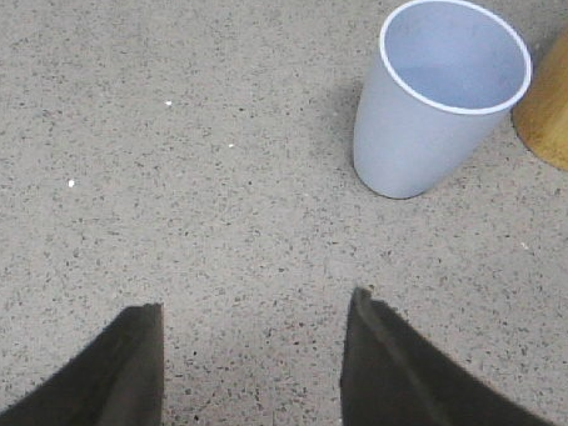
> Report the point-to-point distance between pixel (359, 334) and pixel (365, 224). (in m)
0.274 m
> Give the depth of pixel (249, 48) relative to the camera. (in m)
0.439 m
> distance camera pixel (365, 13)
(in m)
0.474 m
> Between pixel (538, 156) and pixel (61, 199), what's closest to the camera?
Pixel (61, 199)
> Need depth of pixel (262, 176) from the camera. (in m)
0.387 m
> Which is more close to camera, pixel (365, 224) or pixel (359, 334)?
Pixel (359, 334)
